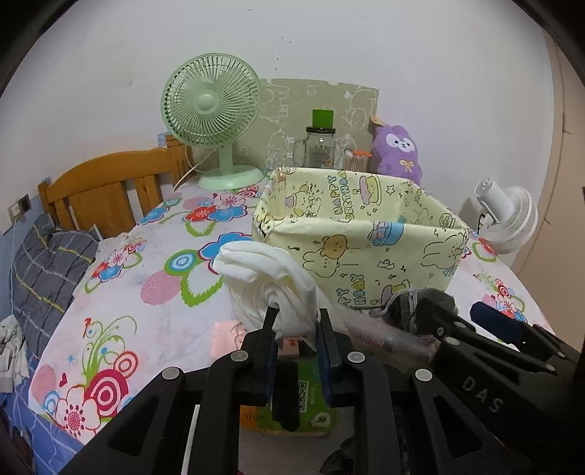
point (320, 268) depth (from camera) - 17.8 cm
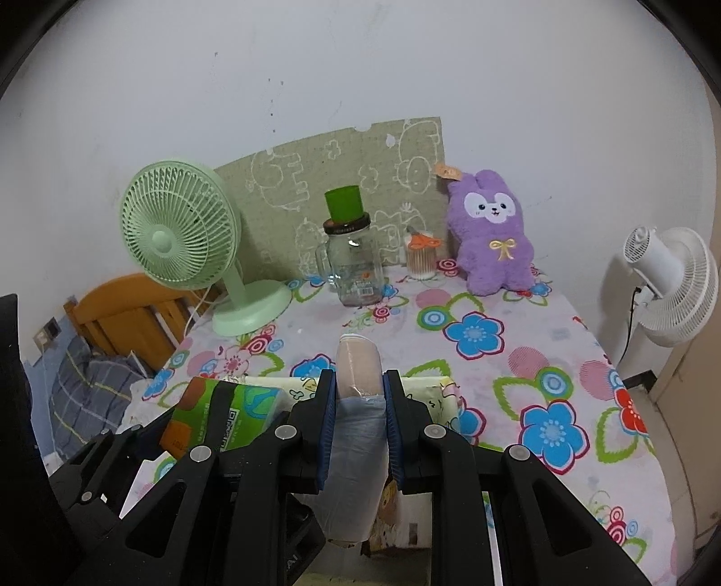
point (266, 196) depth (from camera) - 49.9 cm
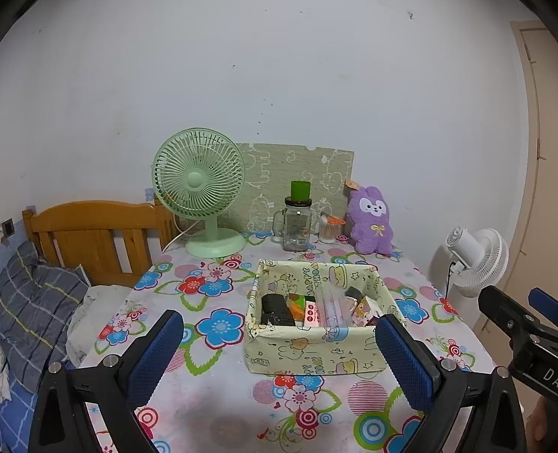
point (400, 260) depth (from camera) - 59.6 cm
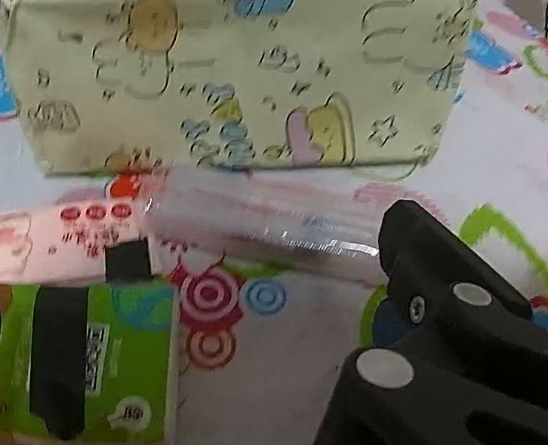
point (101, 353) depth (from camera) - 12.5 cm
